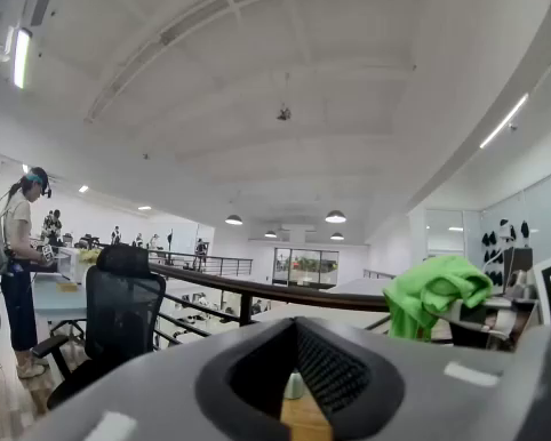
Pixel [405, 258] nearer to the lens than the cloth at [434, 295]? no
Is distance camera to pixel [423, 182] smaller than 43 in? no
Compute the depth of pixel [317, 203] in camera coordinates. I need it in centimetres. about 589.0 cm
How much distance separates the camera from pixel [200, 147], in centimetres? about 381.4 cm
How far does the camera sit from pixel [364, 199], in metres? about 5.082 m
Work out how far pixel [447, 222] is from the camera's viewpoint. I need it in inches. about 97.0 in
